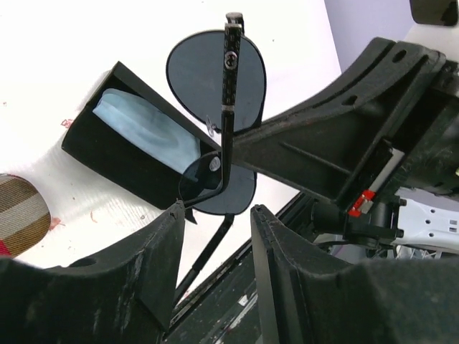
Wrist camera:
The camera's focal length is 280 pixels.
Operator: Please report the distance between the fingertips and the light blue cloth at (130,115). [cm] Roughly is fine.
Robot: It's 19 centimeters.
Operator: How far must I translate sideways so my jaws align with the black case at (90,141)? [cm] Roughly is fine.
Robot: That's 12 centimeters left.
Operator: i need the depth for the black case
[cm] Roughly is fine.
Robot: The depth is 26 centimeters.
